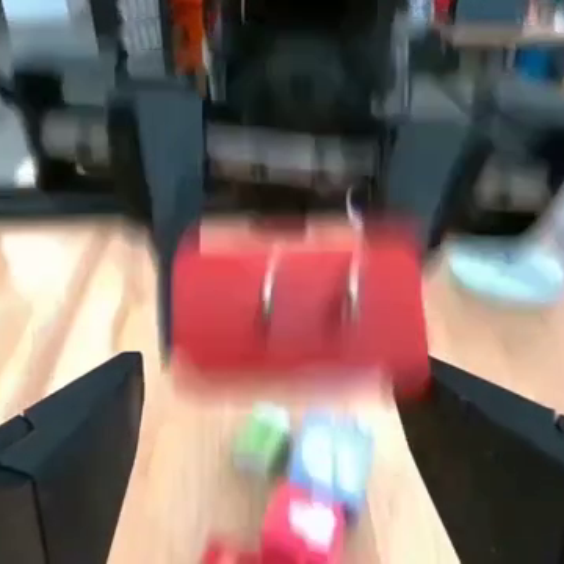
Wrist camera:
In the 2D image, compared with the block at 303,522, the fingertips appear higher.
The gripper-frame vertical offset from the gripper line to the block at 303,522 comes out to 15 cm down.
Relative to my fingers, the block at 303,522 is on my right.
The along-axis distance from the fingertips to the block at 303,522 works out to 10 cm.
